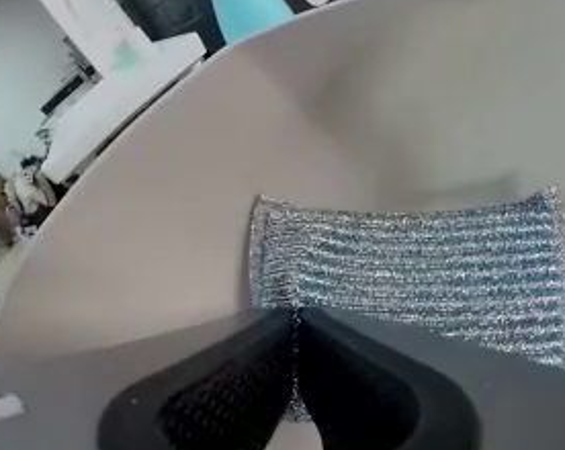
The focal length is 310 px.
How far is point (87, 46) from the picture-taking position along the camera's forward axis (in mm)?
1053

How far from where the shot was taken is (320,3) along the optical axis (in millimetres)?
1060

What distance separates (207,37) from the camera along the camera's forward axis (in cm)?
98.0

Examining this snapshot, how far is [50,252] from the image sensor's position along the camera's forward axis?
0.094 metres

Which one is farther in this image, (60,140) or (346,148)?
(60,140)

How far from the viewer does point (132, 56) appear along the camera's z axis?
103.6 centimetres

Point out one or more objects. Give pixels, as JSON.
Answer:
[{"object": "scrubber", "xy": [424, 266]}]

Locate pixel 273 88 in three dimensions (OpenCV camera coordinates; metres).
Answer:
(-0.004, -0.057, 0.122)

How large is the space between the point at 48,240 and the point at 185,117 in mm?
66

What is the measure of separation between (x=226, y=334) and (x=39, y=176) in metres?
2.427

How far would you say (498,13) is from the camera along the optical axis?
94 millimetres

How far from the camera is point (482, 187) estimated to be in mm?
140

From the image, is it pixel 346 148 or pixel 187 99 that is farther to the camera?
pixel 346 148

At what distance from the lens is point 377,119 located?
135 millimetres

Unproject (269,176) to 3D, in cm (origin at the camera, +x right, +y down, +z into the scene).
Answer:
(-0.6, -2.2, 14.0)

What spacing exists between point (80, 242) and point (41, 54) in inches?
188.91

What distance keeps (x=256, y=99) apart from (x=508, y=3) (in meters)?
0.119

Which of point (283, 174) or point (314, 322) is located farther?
point (283, 174)
